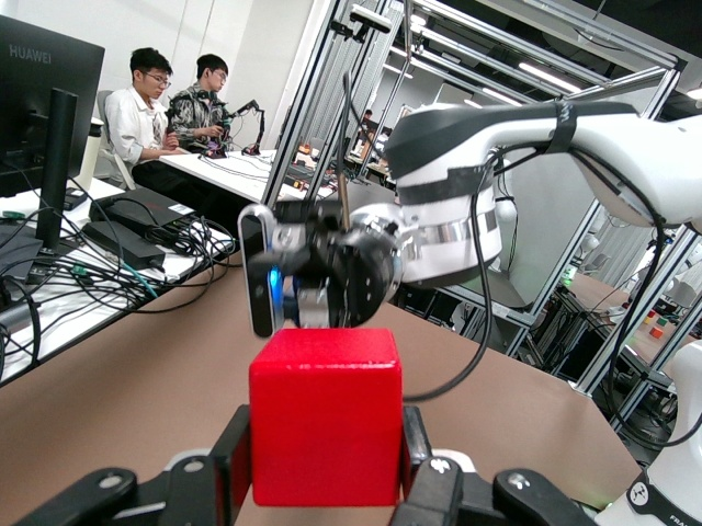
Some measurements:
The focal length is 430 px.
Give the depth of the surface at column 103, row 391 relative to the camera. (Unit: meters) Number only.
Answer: 0.618
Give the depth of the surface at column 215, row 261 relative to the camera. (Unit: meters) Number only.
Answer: 1.163
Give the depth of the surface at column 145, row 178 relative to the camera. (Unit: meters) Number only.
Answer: 2.221
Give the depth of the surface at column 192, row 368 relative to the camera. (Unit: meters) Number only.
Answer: 0.743
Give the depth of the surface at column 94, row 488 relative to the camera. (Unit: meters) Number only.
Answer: 0.103
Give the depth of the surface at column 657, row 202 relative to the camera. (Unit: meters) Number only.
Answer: 0.375
